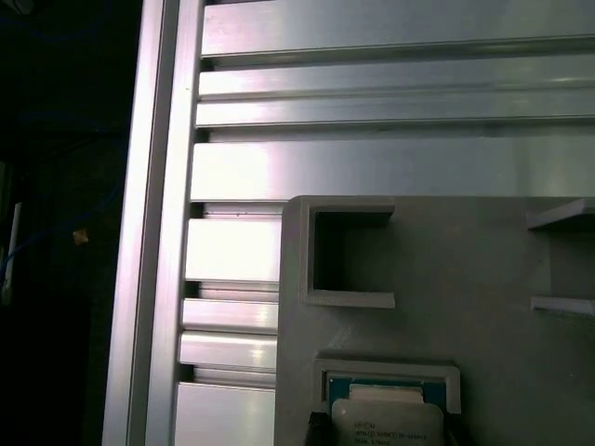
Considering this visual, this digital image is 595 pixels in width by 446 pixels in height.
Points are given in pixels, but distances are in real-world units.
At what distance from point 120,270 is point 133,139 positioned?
0.220 ft

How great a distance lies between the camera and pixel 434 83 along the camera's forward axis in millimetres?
177

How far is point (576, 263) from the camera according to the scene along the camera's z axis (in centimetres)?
15.4

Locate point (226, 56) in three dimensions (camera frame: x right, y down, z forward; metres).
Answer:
(-0.038, -0.090, 0.191)

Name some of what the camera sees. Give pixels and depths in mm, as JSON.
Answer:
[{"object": "cpu", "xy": [386, 423], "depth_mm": 142}]

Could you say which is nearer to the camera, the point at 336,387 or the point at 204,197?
the point at 336,387

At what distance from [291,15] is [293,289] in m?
0.139

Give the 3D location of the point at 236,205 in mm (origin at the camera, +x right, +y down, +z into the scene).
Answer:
(-31, -11, 184)

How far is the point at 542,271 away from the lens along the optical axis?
15.6cm

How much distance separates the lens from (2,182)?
1020 millimetres

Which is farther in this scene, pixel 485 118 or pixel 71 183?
pixel 71 183

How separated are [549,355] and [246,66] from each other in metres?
0.197

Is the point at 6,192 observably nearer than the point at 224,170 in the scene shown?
No

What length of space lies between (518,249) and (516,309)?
0.026 metres

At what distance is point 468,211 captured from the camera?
0.533ft

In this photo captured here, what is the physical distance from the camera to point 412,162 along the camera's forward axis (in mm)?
173

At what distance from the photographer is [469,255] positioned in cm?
16.0

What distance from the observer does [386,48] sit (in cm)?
18.1
